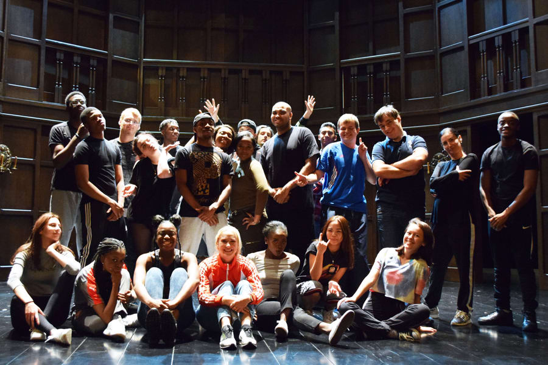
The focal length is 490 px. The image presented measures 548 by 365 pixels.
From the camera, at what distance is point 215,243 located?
3.49 m

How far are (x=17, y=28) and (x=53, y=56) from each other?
498 millimetres

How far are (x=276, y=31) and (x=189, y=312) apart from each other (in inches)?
206

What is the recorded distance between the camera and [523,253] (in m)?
3.36

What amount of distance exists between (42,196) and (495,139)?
21.6 feet

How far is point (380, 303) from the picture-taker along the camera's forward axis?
319cm

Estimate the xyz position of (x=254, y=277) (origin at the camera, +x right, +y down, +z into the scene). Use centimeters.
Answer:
(-13, 61, 315)

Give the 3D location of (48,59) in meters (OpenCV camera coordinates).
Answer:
(-2.89, -1.58, 6.24)

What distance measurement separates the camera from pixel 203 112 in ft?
22.9

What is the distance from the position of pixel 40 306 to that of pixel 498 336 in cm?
289

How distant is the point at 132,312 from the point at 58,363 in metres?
1.32

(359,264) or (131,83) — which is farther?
(131,83)

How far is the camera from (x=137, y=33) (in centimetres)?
689

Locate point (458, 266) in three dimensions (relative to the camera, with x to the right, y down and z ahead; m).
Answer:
(1.32, 0.60, 3.49)

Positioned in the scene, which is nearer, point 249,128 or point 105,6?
point 249,128

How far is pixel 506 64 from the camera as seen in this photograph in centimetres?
583

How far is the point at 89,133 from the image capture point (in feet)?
12.1

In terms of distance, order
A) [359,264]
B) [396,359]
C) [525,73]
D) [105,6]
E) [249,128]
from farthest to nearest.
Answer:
1. [105,6]
2. [525,73]
3. [249,128]
4. [359,264]
5. [396,359]

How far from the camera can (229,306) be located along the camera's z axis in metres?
2.89

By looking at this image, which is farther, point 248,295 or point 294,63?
point 294,63

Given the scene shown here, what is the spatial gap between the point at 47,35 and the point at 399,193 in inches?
200

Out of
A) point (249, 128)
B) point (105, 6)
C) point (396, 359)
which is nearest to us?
point (396, 359)

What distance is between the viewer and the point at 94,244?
347 cm
